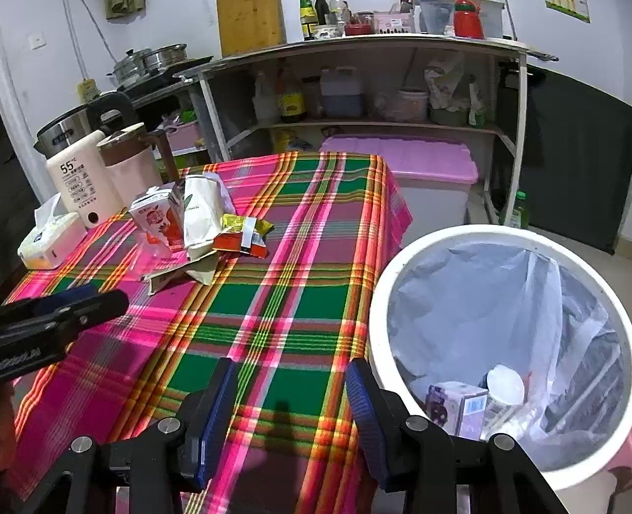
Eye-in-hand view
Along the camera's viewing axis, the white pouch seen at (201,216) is twenty-eight centimetres out.
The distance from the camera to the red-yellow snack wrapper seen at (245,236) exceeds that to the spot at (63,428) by thirteen centimetres.
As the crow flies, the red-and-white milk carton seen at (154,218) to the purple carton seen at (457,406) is thirty-four centimetres.
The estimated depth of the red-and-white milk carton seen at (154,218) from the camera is twenty-nine centimetres.
